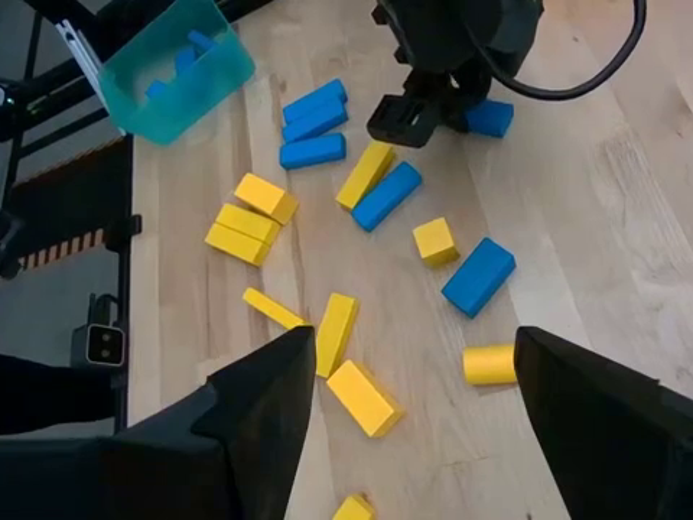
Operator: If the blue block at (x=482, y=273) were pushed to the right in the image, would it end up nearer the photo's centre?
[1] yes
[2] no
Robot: [2]
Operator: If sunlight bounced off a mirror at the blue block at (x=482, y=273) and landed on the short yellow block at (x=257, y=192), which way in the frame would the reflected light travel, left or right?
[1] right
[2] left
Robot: [2]
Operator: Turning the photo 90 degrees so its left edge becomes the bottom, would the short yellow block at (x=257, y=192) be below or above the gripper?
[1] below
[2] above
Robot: [1]
